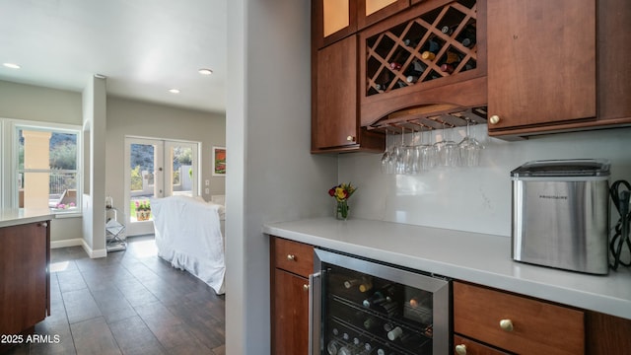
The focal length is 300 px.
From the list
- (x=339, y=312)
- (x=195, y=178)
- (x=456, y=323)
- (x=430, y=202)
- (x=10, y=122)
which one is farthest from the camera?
(x=195, y=178)

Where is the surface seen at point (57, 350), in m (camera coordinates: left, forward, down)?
(1.76, 2.04, 1.18)

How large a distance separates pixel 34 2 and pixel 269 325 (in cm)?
320

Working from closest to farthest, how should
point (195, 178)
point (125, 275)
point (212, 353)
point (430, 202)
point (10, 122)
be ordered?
point (430, 202), point (212, 353), point (125, 275), point (10, 122), point (195, 178)

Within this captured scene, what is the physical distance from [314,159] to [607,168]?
140 centimetres

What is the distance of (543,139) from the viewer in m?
1.28

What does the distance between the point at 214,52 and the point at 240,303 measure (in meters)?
2.95

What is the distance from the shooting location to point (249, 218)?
1.63 m

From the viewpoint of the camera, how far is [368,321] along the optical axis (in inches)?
50.8

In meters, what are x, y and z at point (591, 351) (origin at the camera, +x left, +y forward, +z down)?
(-0.71, 0.76, 0.45)

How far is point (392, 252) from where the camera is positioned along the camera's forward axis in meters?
1.12

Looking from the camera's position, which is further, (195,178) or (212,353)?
(195,178)

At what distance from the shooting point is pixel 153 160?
6.04m

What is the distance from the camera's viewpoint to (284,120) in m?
1.80

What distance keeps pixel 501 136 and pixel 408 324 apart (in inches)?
32.9

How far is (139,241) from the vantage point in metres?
5.50

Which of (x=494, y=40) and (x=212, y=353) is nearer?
(x=494, y=40)

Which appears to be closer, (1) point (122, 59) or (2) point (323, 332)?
(2) point (323, 332)

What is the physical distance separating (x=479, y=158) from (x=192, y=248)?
3.15 m

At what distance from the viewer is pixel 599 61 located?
932 millimetres

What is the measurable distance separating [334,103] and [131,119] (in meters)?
5.28

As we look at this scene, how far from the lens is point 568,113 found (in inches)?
38.9

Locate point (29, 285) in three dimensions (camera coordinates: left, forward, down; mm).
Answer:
(2086, 2166, 786)
